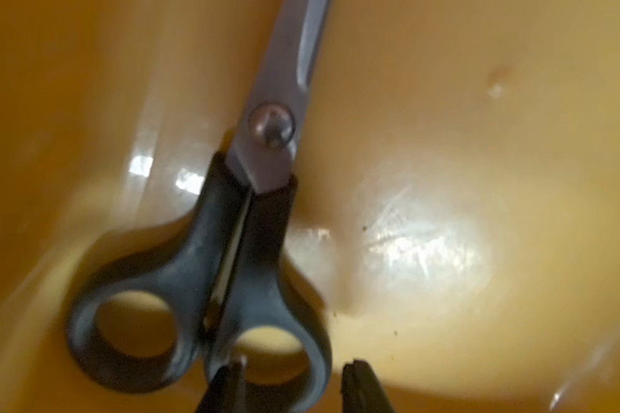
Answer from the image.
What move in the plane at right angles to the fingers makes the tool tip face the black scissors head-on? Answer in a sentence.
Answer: To line the gripper up with the black scissors, it should move 10mm left and 39mm up.
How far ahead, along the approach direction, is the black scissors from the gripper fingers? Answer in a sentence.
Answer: The remaining forward travel before the fingers are even with the black scissors is 10mm.
